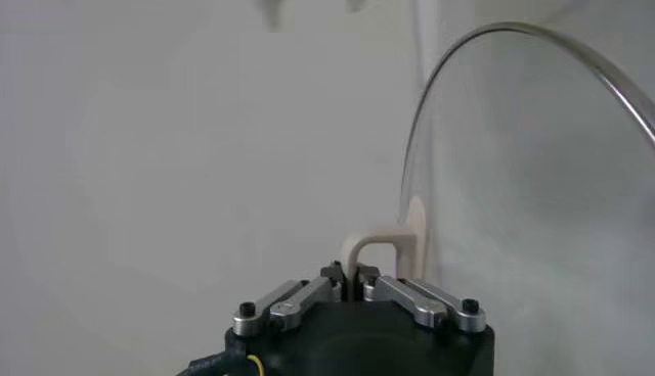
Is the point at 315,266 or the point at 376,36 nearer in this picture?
the point at 376,36

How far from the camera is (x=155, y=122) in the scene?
49.2 cm

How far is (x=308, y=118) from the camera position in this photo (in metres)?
0.498

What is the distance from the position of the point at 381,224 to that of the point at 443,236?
9.6 cm

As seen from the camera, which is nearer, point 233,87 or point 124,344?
point 233,87

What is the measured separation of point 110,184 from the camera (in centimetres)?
50.2

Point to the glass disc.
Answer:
(533, 184)

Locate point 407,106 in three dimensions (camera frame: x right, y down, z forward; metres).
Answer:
(0.115, -0.126, 0.500)

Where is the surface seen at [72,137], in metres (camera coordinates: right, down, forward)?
(-0.384, -0.080, 0.493)

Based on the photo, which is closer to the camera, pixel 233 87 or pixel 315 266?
pixel 233 87

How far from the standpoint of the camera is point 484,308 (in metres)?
0.366

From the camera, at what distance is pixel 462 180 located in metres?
0.390

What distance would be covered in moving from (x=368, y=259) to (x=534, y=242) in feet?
0.963

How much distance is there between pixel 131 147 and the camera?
496 mm

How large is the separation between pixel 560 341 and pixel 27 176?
69.2 centimetres

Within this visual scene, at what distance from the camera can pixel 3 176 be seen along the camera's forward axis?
0.503m

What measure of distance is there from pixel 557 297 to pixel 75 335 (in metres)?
0.660

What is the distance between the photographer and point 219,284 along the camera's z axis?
526 millimetres
